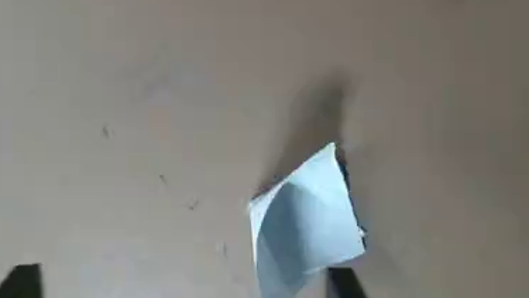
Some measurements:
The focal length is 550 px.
Operator: L/R offset to the paper located at <305, 229> from the tips, in centimetres? Reply in plain English.
Robot: Close to 4.9 centimetres to the right.
